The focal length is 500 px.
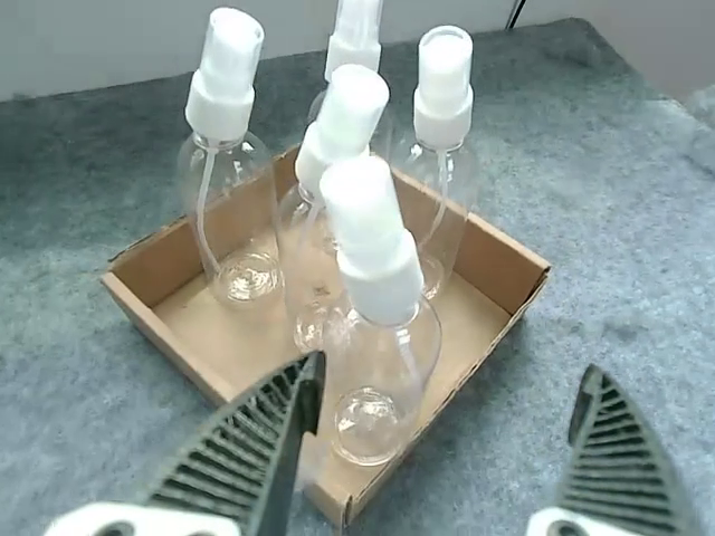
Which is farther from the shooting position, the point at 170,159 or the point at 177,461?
the point at 170,159

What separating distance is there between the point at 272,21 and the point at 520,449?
1.167 ft

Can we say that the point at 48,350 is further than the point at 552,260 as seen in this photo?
No

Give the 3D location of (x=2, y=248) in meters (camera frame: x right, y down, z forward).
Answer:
(-0.209, -0.011, 0.287)

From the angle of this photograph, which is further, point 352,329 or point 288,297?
point 288,297

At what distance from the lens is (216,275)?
0.258 m

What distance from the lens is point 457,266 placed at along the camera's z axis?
291 mm

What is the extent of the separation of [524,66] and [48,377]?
419 mm

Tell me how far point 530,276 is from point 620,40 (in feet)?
1.392

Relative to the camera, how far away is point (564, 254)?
0.312 meters

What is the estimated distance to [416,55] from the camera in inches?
17.36

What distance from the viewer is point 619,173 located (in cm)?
36.0

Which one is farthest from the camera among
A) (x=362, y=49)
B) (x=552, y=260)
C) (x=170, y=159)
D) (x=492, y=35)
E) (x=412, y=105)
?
(x=492, y=35)

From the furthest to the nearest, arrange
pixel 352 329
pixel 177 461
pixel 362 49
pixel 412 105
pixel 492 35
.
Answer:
pixel 492 35 → pixel 412 105 → pixel 362 49 → pixel 352 329 → pixel 177 461

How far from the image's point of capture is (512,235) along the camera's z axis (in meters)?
0.319

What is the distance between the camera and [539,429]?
0.800ft

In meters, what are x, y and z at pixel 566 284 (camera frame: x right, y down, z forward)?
(0.116, 0.009, 0.298)

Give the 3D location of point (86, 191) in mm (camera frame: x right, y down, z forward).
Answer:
(-178, -48, 317)

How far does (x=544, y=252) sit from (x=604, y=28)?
0.348 metres

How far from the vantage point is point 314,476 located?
0.603ft

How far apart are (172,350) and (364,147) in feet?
0.394

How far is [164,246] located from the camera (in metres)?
0.254

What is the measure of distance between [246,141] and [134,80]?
0.244 metres
